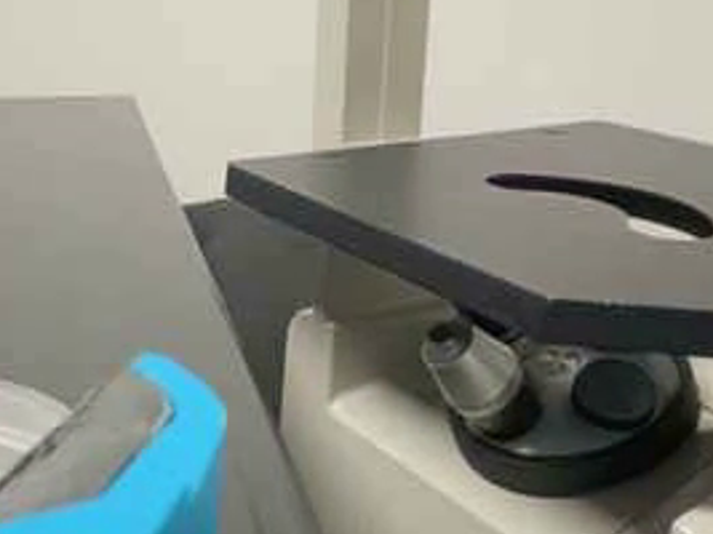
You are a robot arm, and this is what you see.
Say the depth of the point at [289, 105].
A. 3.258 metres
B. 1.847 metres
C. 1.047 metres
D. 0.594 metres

C.

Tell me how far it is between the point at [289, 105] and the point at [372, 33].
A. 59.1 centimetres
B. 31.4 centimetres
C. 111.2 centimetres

A.

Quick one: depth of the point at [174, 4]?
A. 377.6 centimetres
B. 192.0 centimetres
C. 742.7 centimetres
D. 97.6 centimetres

D.

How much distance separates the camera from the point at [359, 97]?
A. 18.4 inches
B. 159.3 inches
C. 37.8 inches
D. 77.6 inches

A.

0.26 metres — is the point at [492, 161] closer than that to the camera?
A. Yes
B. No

B.

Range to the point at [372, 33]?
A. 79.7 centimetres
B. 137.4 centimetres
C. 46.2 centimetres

C.

